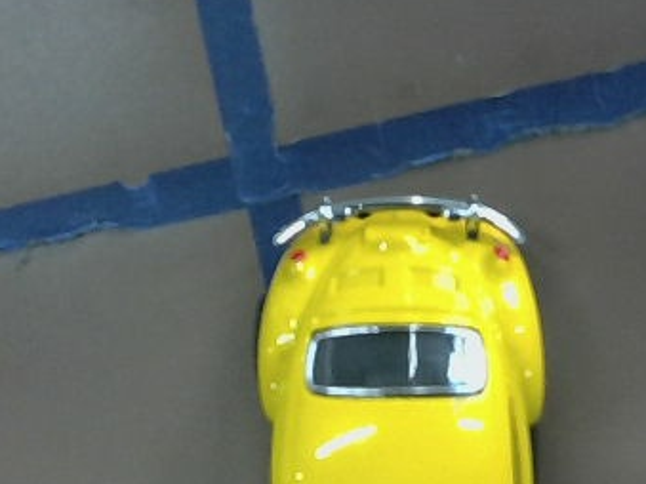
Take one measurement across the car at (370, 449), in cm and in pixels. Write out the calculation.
Physical size ≈ 3.9 cm
Endpoints: (274, 450), (531, 448)
Size in pixels = sqrt((531 - 274)^2 + (450 - 448)^2) = 257 px
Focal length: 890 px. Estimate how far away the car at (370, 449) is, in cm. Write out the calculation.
Depth = focal length * physical size / size in pixels = 890 * 3.9 / 257 = 13.5 cm
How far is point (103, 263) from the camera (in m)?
0.17
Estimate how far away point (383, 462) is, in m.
0.13
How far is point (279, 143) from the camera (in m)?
0.16
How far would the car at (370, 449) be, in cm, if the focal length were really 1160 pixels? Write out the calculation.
Depth = focal length * physical size / size in pixels = 1160 * 3.9 / 257 = 17.6 cm
